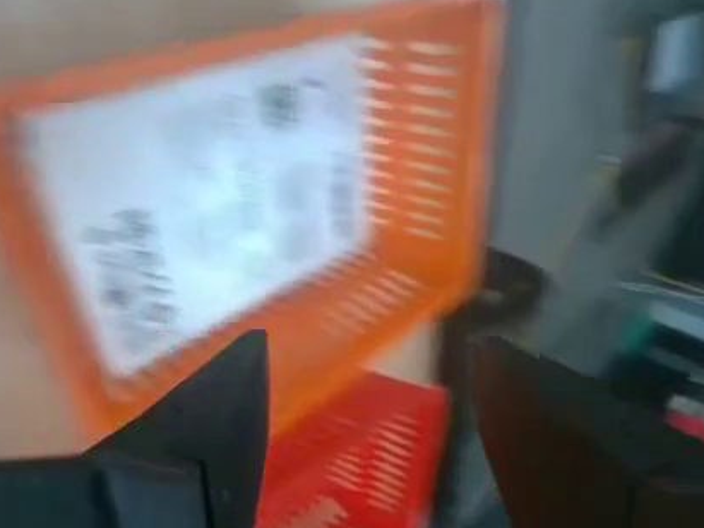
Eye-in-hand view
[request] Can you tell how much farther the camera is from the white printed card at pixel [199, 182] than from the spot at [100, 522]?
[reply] 12 cm
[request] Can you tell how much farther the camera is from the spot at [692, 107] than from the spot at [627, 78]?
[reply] 47 cm
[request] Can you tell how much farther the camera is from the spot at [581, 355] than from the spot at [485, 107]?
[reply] 354 cm
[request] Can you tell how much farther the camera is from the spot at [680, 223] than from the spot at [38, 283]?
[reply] 396 cm
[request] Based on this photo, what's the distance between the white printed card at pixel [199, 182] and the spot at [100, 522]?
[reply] 13 cm
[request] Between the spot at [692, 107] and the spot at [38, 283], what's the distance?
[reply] 364 cm
